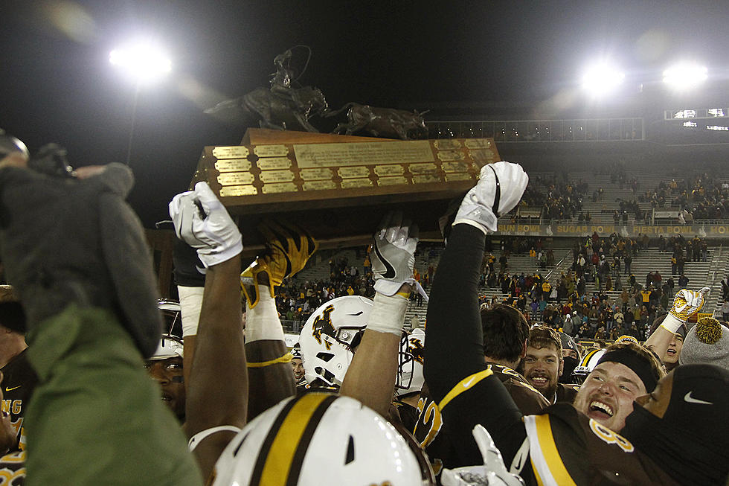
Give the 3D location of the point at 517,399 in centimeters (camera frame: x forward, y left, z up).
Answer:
(251, -70, -71)

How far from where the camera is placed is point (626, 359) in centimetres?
269

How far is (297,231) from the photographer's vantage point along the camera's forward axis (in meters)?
2.76

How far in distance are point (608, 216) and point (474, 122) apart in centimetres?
1047

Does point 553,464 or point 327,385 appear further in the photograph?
point 327,385

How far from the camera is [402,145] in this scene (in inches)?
100

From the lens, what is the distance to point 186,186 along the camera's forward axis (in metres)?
13.6

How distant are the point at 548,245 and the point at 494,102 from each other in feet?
38.5

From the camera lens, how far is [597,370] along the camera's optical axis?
2746 mm

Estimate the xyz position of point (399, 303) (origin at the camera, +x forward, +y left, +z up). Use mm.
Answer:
(2385, -149, -260)

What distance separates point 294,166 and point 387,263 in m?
0.59

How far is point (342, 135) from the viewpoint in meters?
2.66

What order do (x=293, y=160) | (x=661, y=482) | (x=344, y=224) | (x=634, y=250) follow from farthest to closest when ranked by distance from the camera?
(x=634, y=250)
(x=344, y=224)
(x=293, y=160)
(x=661, y=482)

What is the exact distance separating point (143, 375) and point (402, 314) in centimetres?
162

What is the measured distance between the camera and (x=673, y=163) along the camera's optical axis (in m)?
36.2

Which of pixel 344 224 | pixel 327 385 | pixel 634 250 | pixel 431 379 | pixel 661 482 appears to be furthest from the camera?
pixel 634 250

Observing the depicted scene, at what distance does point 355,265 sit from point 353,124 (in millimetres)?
26245

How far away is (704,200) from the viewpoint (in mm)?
31766

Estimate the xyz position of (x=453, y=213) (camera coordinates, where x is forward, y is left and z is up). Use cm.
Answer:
(264, -43, 14)

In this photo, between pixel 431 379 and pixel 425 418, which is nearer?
pixel 431 379

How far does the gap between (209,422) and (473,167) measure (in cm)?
154

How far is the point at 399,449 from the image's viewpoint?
56.7 inches
